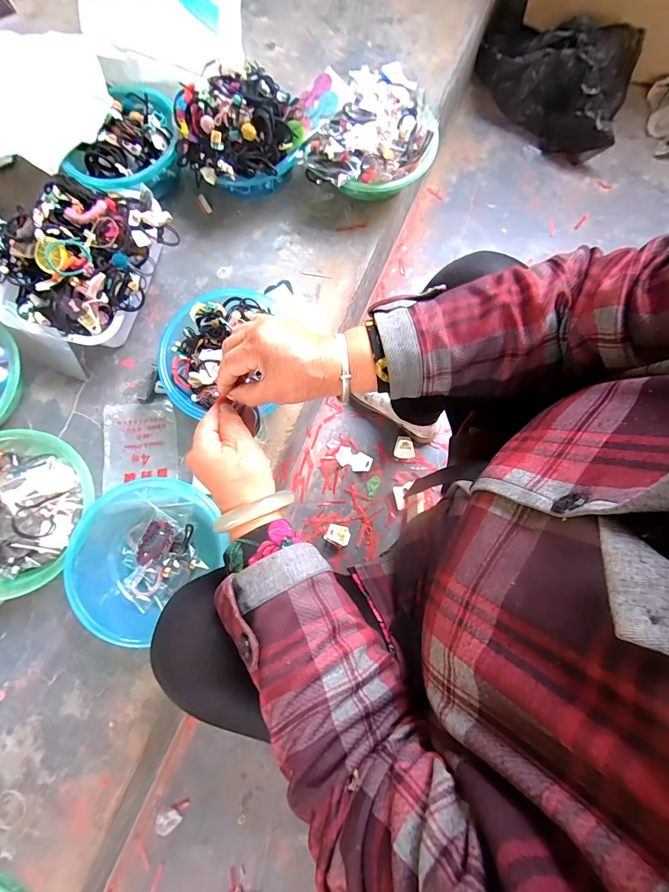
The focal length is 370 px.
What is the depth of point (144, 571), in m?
0.51
